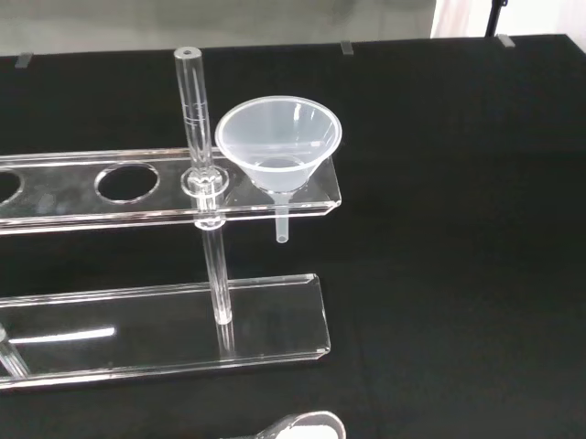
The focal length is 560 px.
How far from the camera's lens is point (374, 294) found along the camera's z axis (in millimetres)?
576

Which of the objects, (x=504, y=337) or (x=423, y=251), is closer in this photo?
(x=504, y=337)

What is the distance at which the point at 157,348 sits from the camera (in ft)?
1.723

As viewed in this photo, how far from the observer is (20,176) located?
41.6 centimetres

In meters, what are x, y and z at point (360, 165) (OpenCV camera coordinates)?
(0.085, -0.071, 0.729)

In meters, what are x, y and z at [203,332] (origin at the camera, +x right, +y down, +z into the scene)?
(-0.088, 0.108, 0.538)

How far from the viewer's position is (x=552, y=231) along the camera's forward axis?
64.7cm

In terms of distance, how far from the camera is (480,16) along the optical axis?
4.188 feet

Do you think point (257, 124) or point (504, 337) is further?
point (504, 337)

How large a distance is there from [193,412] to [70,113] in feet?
1.660

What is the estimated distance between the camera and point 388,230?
2.108 feet

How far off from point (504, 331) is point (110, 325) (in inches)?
15.00

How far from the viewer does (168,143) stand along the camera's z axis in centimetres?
75.7

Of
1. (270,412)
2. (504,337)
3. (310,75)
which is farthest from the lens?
(310,75)

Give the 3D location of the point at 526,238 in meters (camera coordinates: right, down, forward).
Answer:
(0.262, 0.020, 0.639)

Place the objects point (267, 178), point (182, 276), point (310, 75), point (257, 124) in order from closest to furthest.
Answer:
point (267, 178) → point (257, 124) → point (182, 276) → point (310, 75)

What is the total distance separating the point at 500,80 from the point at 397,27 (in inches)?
15.88

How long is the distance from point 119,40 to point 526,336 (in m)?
1.022

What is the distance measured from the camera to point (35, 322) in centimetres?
54.4

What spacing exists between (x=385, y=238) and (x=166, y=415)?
0.301 meters

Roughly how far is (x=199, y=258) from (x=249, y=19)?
0.746m

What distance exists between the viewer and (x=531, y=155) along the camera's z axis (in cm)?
75.0

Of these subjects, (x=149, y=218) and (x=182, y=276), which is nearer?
(x=149, y=218)
